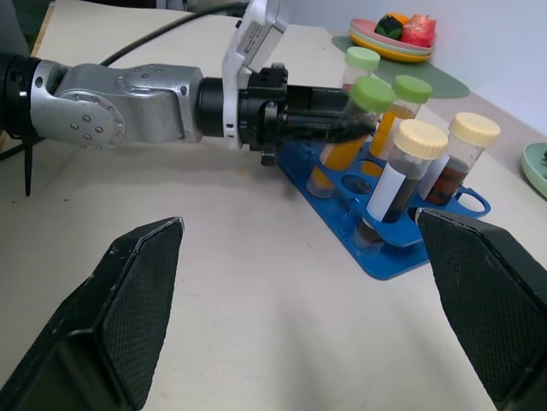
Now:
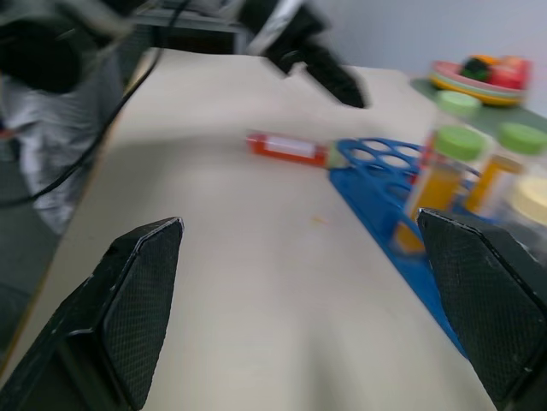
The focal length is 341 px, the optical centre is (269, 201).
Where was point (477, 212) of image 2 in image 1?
[380, 156]
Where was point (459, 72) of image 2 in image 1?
[373, 29]
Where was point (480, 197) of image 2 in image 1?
[383, 143]
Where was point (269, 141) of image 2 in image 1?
hidden
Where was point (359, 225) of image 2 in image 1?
[281, 174]
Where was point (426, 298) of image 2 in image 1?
[338, 231]
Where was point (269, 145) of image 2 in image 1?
hidden
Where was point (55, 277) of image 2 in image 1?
out of view
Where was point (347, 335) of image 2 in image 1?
[271, 266]
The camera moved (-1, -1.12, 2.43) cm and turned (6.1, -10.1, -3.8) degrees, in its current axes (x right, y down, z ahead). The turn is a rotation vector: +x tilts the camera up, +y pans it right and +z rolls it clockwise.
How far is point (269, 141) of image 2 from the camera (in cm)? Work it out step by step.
Same point in image 1: hidden, so can't triangulate
Depth by eye: about 39.3 cm
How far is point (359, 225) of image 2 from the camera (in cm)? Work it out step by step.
Same point in image 1: (281, 174)
Lens distortion: small
Without the rotation = (281, 174) rotated by (-6.1, 10.1, 3.8) degrees = (343, 213)
Shift in x = 343 - 359 = -16 px
Pixels from centre = 343 - 269 = 74 px
Depth = (focal length * move right - pixels from centre * move ahead) / shift = (341 * (-1) - 74 * 2.43) / (-16) = (-341 - 179.82) / (-16) = -520.82 / (-16) = 32.6 cm
